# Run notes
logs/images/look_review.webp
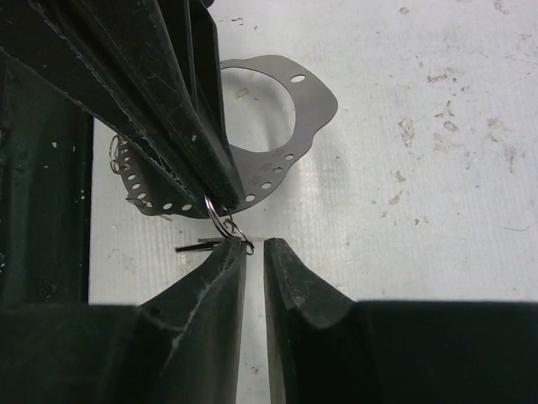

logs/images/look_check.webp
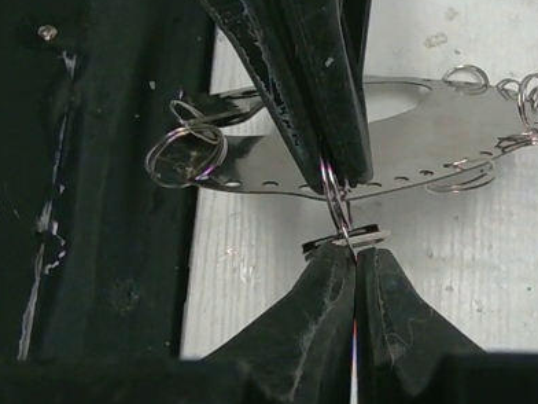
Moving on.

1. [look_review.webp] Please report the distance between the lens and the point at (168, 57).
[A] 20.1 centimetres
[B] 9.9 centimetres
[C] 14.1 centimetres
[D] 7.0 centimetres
[B]
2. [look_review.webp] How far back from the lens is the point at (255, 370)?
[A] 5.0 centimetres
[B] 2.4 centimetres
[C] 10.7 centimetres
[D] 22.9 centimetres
[D]
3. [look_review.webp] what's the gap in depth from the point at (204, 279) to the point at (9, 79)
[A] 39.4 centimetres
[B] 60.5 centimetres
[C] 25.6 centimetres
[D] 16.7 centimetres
[D]
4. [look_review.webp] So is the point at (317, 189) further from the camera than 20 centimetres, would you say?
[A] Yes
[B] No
[A]
